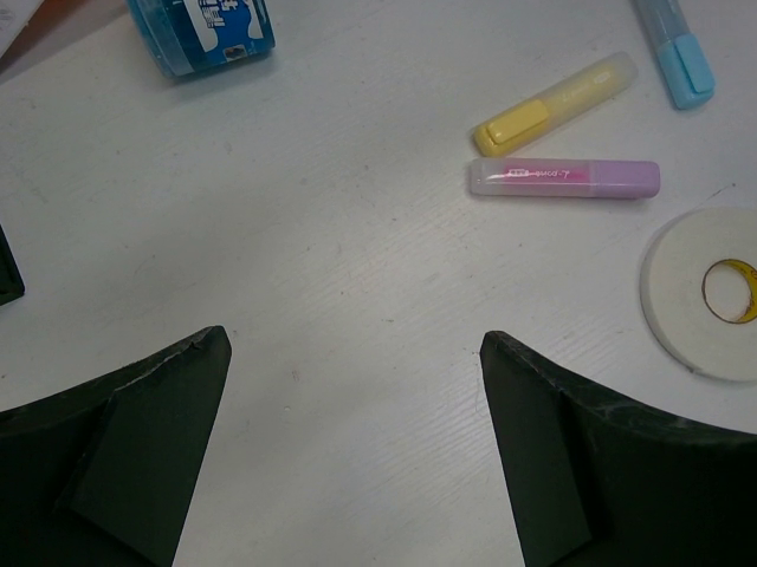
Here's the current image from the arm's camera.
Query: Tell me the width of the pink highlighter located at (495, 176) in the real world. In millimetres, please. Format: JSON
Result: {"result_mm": 22}
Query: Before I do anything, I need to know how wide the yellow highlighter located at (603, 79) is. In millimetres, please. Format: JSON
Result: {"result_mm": 24}
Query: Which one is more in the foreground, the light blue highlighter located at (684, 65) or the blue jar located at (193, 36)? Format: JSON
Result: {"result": "blue jar"}
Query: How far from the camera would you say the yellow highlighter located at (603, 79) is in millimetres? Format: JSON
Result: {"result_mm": 299}
